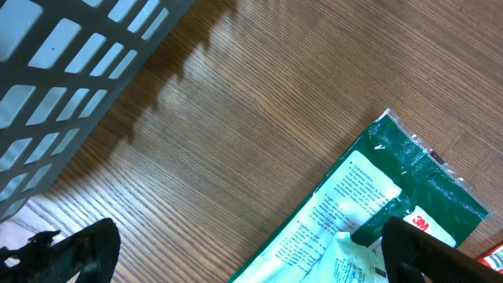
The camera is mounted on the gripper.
how far do the fingers have to go forward to get to the green packet at column 388, row 180
Answer in cm. Roughly is fine. about 11 centimeters
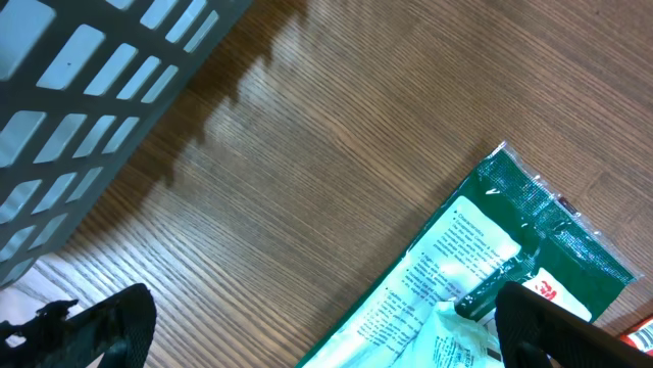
how far do the fingers have to go forward to get to the green packet at column 504, row 234
Answer in cm. Roughly is fine. about 11 centimeters
